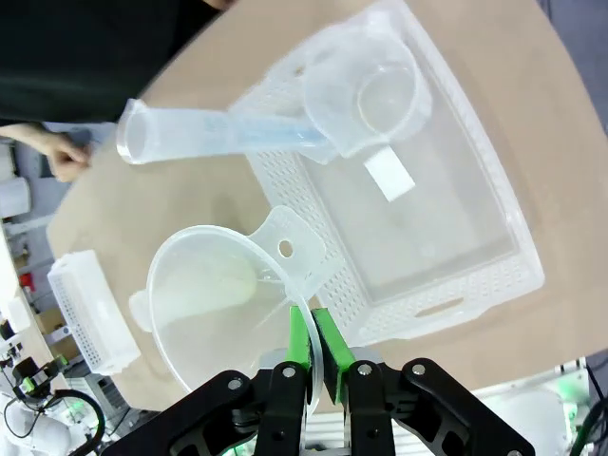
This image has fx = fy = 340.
camera-to-funnel at pixel (215, 303) distance:
198 mm
the surface at (193, 176) distance from lens:
492 mm
d(the surface at (199, 193), the funnel at pixel (215, 303)):
329 mm
camera-to-surface at (125, 167) distance:
566 mm
the surface at (220, 389) camera distance:
98 mm
the surface at (42, 353) range from camera:
1253 mm
the surface at (193, 176)–the surface at (125, 167) distance:
181 mm
